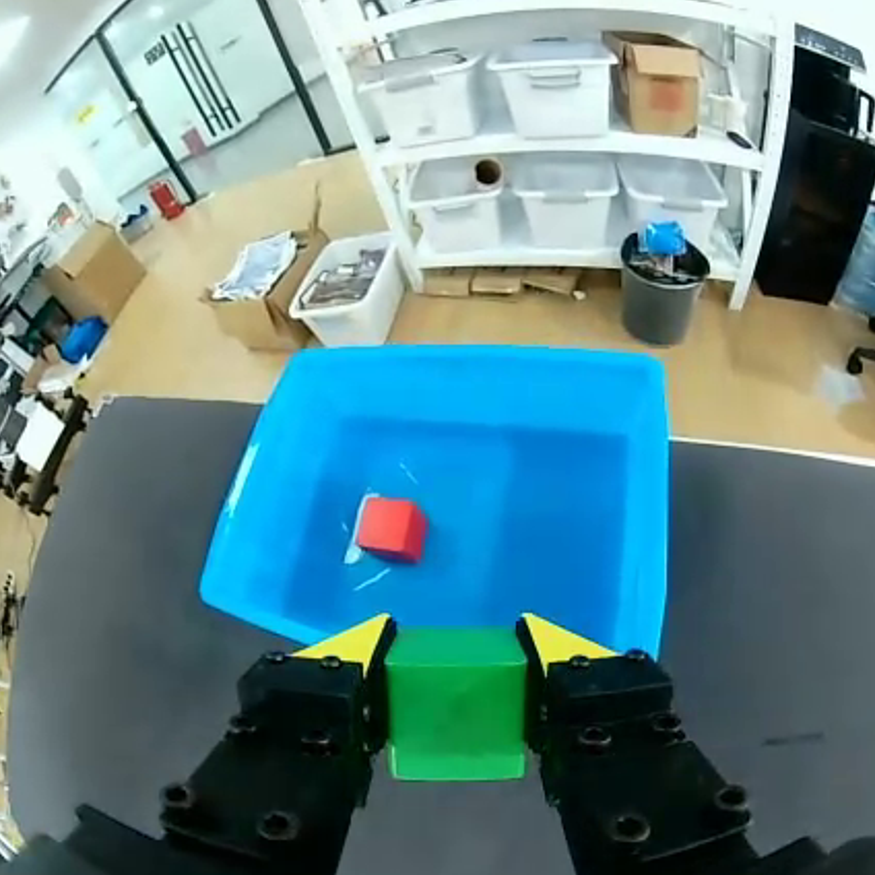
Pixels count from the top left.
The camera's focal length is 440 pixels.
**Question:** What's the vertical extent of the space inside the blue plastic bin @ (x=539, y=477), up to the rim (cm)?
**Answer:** 7.0

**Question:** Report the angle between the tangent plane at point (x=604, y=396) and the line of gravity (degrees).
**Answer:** 2

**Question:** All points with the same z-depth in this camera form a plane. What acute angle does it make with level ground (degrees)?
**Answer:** 35

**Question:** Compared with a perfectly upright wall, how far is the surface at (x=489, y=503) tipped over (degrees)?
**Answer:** 88

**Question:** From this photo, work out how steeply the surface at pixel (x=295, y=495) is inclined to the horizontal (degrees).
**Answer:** 83

